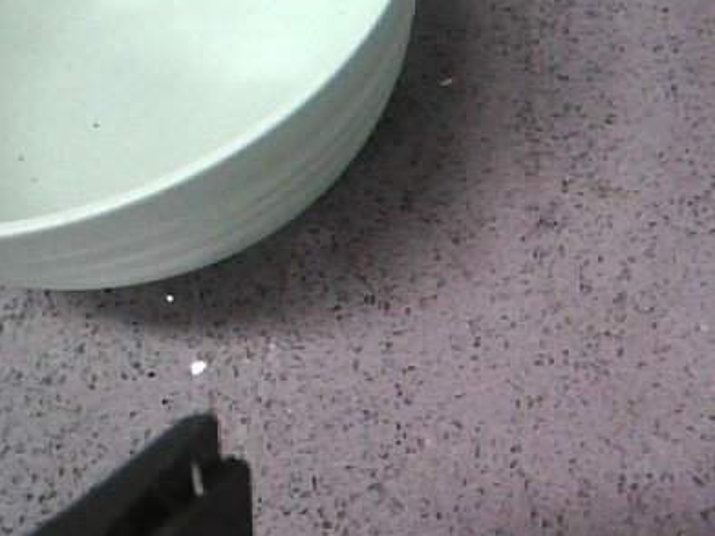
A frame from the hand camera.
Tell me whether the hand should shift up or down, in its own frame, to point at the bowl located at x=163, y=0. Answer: up
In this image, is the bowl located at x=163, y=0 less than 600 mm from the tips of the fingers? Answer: yes
